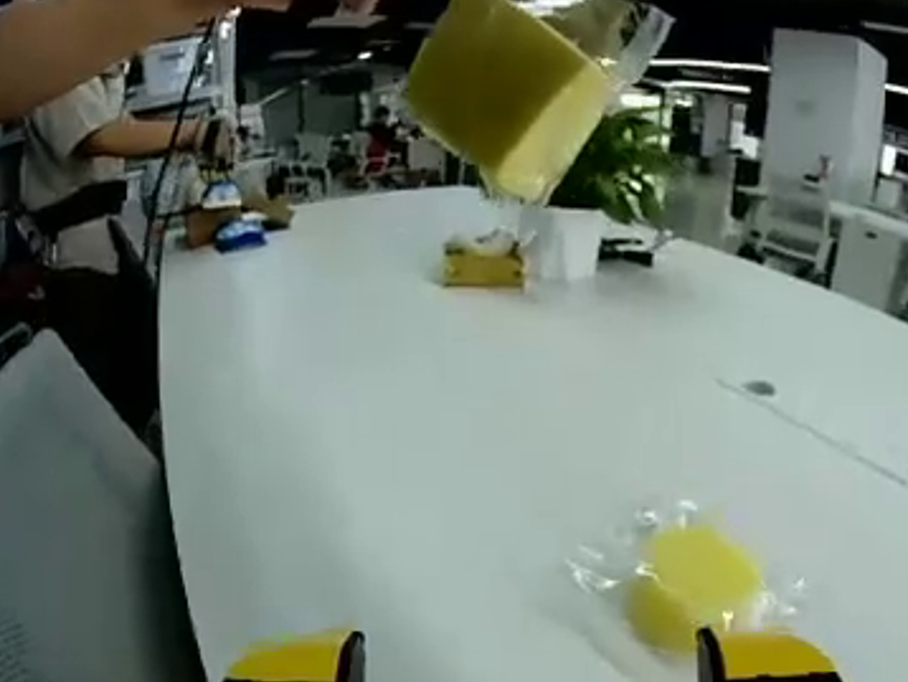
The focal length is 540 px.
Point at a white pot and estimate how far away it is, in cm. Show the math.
Position in the image: (561, 254)
Endpoints: (531, 242), (597, 247)
Size in pixels = √((597 - 531)² + (247 - 242)²) = 66 px
Real size ≈ 11.3 cm
Distance from the camera = focal length · real size / size in pixels = 540 · 11.3 / 66 = 92.5 cm
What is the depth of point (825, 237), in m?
2.787
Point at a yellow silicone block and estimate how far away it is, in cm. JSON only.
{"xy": [505, 92], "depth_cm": 19.7}
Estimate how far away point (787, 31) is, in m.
4.122
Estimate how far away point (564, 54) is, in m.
0.180
